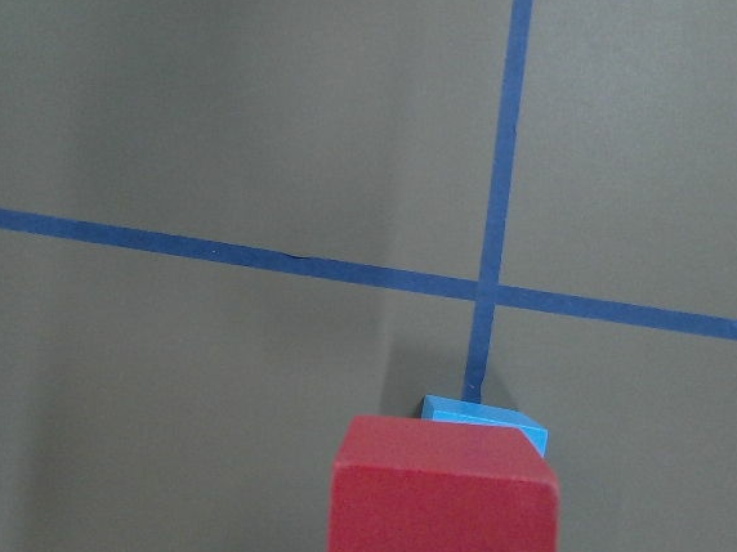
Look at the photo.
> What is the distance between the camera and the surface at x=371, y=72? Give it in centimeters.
30.3 centimeters
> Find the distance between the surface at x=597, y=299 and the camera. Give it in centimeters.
29.1 centimeters
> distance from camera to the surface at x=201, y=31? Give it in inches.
12.1 inches
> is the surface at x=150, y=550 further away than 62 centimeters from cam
no
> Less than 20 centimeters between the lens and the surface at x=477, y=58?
no
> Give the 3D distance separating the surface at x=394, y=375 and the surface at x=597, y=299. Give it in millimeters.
106 millimeters
